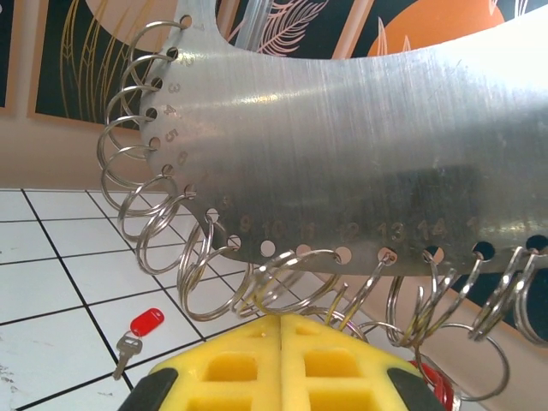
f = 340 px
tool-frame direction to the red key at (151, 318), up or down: Down.
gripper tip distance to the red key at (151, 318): 35.4cm.
